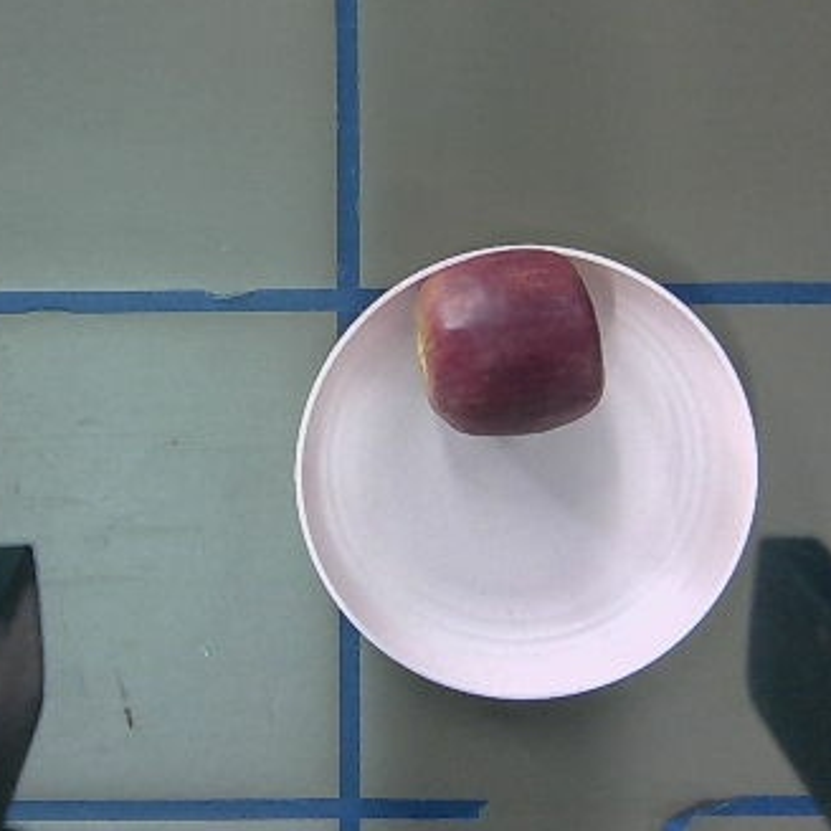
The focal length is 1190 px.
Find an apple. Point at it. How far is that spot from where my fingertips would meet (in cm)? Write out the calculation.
Where the fingertips would meet: pixel (392, 574), depth ~ 15.9 cm
Apple: pixel (507, 335), depth ~ 45.2 cm
Ahead = object depth - fingertip depth = 45.2 - 15.9 = 29.3 cm
Right of the fingertips ~ 6.5 cm
Down from the fingertips ~ -2.0 cm
Total distance = sqrt(ahead**2 + right**2 + down**2) = sqrt(29.3**2 + 6.5**2 + (-2.0)**2) = 30.1 cm
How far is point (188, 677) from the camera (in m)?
0.546
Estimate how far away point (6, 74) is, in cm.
52.4
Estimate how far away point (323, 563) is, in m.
0.512
